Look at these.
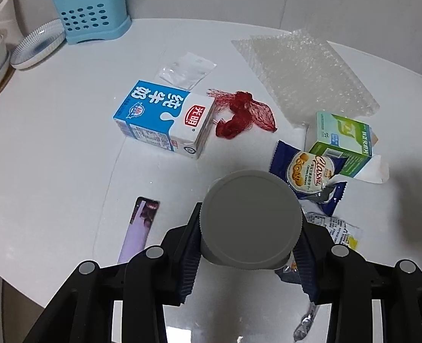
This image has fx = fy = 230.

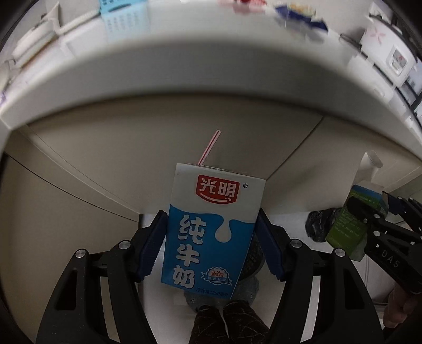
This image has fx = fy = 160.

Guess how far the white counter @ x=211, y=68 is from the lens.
79 mm.

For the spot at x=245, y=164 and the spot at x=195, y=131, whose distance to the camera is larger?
The spot at x=245, y=164.

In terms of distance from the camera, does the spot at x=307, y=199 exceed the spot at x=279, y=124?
Yes.

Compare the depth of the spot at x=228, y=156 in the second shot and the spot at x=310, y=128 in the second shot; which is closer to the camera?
The spot at x=310, y=128 in the second shot.

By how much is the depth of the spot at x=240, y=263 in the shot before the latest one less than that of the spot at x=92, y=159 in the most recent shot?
133 mm.

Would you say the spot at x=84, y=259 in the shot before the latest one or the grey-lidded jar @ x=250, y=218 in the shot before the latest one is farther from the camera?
The spot at x=84, y=259 in the shot before the latest one.

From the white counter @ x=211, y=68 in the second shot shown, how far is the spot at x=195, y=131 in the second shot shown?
82 mm.

